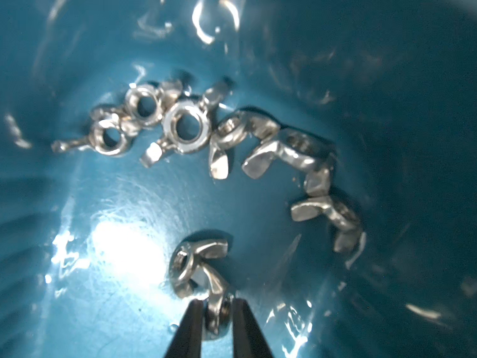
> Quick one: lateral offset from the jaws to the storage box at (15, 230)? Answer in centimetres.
Relative to the jaws, the side-to-side position of the storage box at (15, 230) is 8.5 centimetres left.
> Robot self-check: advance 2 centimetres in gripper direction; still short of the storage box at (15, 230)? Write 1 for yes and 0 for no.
0
